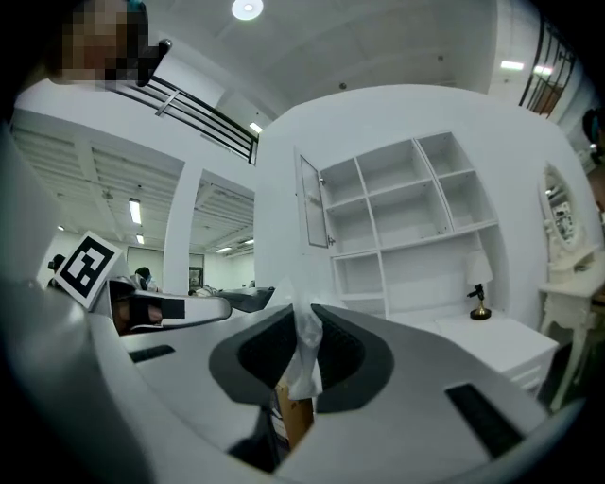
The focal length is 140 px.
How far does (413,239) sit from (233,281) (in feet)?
22.38

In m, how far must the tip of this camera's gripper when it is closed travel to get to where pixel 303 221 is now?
0.57

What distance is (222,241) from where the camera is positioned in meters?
4.99

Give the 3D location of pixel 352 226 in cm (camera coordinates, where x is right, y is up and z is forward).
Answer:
(36.0, 9.3, 105.0)

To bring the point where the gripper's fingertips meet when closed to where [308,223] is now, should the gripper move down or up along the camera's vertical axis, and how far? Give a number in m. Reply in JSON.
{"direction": "up", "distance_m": 0.127}

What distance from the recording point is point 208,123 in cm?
171.8

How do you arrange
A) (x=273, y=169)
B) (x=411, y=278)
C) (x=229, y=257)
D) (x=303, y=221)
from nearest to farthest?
1. (x=303, y=221)
2. (x=411, y=278)
3. (x=273, y=169)
4. (x=229, y=257)

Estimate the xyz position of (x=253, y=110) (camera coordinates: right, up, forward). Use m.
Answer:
(-1.372, 3.475, 2.967)

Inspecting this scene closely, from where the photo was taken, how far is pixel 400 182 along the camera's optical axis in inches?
34.74

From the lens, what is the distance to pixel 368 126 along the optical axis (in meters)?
1.07

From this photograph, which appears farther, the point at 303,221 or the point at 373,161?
the point at 373,161

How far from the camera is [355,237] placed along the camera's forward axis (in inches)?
40.27

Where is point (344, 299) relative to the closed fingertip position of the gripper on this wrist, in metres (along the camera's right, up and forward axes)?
(0.240, -0.301, 0.674)

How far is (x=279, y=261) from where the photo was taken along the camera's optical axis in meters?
1.44

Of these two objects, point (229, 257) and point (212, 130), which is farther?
point (229, 257)

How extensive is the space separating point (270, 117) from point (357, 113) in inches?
127.02

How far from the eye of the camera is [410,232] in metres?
0.82

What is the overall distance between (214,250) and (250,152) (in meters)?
5.23

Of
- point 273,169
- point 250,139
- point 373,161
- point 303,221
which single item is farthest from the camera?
point 250,139

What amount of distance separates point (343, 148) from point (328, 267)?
1.08 meters

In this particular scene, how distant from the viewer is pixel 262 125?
3518 mm

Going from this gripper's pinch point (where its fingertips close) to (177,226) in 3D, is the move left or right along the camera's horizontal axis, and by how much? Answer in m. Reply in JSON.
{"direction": "left", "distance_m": 1.190}

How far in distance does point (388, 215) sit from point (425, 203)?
0.905 feet

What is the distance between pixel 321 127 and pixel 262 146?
1145 mm

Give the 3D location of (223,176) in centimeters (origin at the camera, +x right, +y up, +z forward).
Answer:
(-104.8, 80.7, 162.0)

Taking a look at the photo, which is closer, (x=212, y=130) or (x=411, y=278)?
(x=411, y=278)

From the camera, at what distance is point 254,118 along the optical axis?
324.9cm
